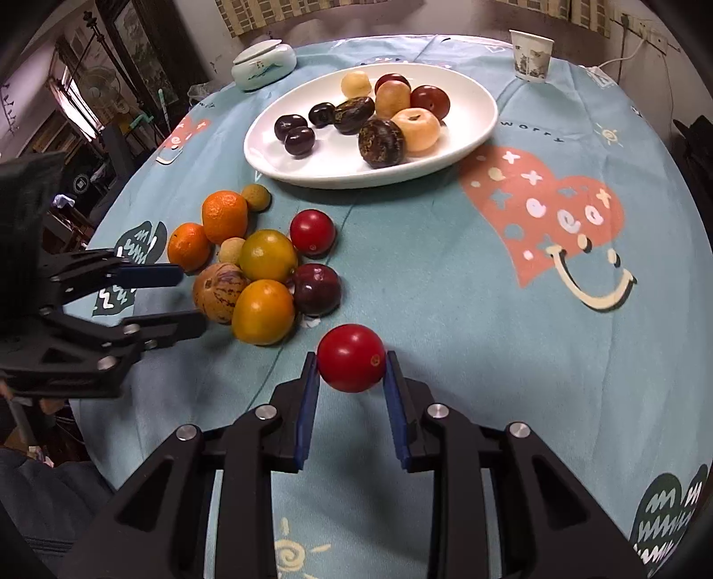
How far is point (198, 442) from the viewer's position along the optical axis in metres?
0.058

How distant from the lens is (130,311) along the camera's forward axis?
0.219 m

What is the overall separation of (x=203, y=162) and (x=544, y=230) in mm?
389

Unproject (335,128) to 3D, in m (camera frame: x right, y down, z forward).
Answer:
(-0.019, -0.171, 0.252)

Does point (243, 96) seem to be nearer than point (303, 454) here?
No

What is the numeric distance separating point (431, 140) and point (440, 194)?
4.9cm

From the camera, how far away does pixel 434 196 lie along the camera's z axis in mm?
188

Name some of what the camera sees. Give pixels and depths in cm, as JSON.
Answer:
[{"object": "red cherry tomato", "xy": [351, 357], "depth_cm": 10.3}]

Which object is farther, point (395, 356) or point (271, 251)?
point (271, 251)

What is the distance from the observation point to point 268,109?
0.264 metres

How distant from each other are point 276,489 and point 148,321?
0.387 ft

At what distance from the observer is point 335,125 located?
0.767 feet

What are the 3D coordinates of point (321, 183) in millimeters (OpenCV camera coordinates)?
(-22, -75, 181)

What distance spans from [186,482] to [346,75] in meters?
0.372

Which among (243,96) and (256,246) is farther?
(243,96)

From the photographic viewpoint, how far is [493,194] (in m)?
0.177

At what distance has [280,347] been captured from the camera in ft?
0.546

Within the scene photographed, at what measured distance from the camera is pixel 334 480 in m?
0.123
